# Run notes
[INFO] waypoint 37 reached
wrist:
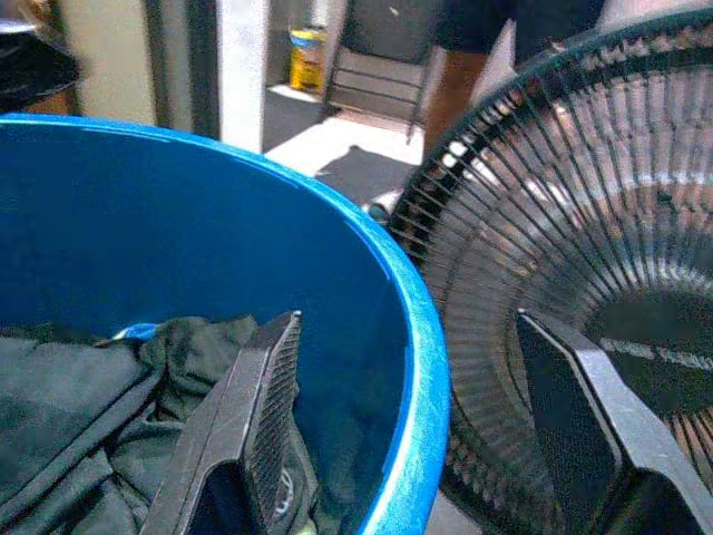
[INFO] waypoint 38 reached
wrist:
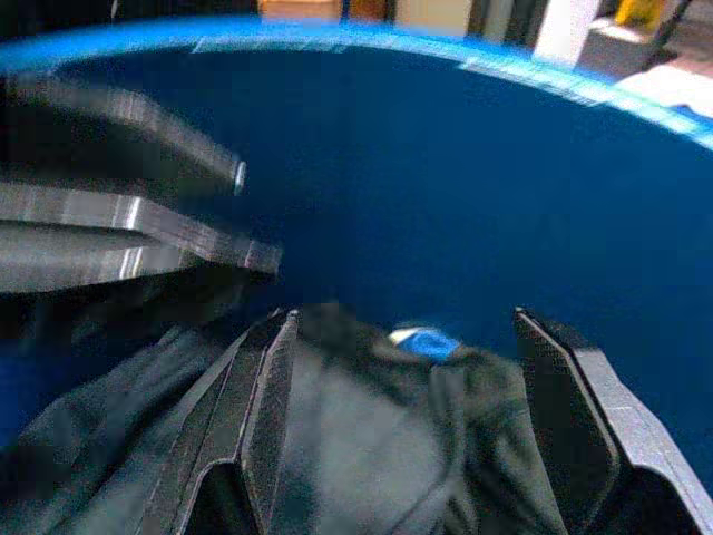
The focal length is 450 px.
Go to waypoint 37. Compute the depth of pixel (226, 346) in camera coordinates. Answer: Pixel (226, 346) has a depth from the camera of 29.0 cm.
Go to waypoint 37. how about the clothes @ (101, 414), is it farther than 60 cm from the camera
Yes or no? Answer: No
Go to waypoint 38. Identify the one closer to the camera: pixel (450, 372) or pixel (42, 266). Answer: Between pixel (450, 372) and pixel (42, 266), the one that comes first in depth is pixel (42, 266).
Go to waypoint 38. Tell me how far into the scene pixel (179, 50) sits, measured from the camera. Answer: Pixel (179, 50) has a depth from the camera of 16.7 cm.
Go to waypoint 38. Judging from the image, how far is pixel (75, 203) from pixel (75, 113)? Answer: The segment joining pixel (75, 203) and pixel (75, 113) has a length of 2.3 cm.
